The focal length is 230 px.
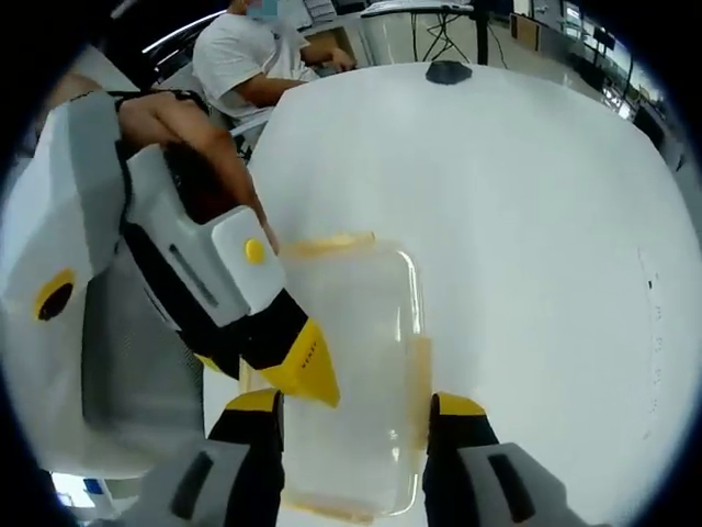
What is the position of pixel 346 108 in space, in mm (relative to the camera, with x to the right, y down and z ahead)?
(-9, -278, 299)

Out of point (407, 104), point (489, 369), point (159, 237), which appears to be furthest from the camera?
point (407, 104)

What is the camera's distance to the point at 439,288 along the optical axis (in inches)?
7.36

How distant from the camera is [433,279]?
19.0cm

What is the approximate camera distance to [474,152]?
0.215 meters

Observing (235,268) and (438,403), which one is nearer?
(235,268)

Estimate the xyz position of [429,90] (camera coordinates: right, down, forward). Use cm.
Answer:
(12.8, -31.2, 27.0)

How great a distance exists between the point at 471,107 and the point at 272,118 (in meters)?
0.359

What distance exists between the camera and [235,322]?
0.248 feet

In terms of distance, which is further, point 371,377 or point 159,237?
point 371,377

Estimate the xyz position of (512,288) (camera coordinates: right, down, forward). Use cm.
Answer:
(14.1, 0.7, 16.7)

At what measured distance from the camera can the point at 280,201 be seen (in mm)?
266

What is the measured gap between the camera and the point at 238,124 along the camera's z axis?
0.558 metres

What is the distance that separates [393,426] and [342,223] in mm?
197

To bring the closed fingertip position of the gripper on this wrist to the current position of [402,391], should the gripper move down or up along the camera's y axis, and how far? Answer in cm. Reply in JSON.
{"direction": "down", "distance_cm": 3.6}

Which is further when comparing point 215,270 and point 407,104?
point 407,104

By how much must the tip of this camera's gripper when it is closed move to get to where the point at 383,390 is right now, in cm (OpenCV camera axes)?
(1.5, 3.6, 4.7)

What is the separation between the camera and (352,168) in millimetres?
251

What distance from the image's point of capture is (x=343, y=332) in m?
0.198

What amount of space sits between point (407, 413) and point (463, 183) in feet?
0.743

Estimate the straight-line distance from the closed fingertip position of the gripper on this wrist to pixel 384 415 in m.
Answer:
0.072

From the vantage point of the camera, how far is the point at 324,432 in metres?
0.175

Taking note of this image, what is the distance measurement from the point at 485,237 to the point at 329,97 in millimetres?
367

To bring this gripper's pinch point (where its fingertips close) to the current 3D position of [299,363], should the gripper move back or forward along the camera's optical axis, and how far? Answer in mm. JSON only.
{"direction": "back", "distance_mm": 44}

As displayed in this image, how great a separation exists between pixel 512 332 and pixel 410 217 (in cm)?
14.2

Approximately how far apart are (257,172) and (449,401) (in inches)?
14.05

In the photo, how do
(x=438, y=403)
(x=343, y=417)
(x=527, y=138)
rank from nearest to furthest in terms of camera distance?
(x=438, y=403)
(x=343, y=417)
(x=527, y=138)
